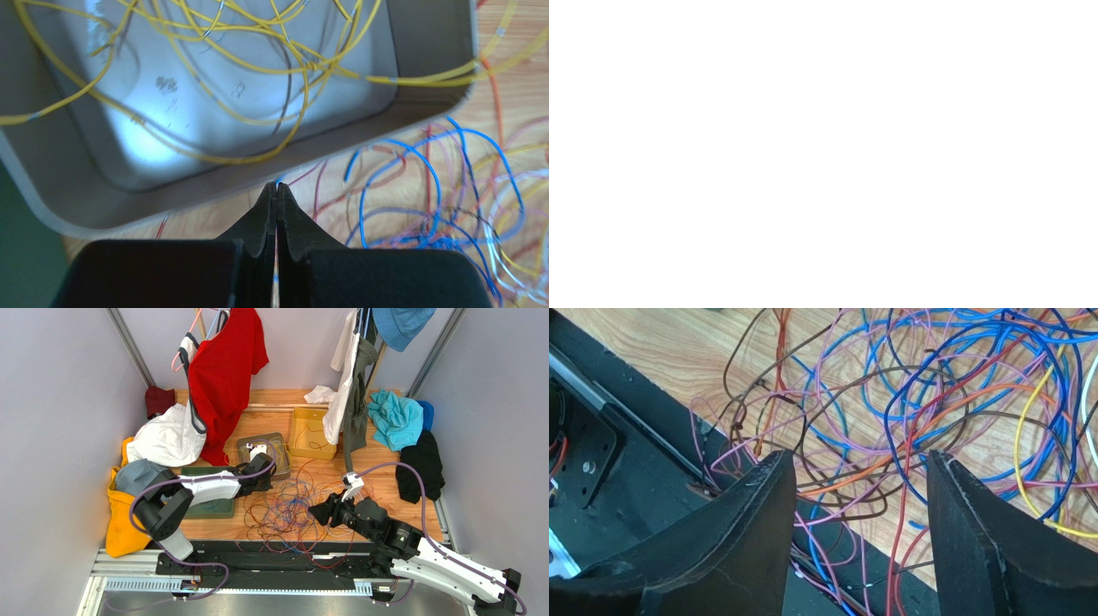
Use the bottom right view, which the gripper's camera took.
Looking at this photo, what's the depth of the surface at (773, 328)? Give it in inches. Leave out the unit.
15
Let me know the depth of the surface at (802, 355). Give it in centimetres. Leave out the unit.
36
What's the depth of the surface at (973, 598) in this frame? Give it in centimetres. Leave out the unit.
9
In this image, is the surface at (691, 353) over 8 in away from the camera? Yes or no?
yes
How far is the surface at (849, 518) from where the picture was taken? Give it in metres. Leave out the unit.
0.32
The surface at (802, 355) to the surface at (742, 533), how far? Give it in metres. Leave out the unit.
0.28
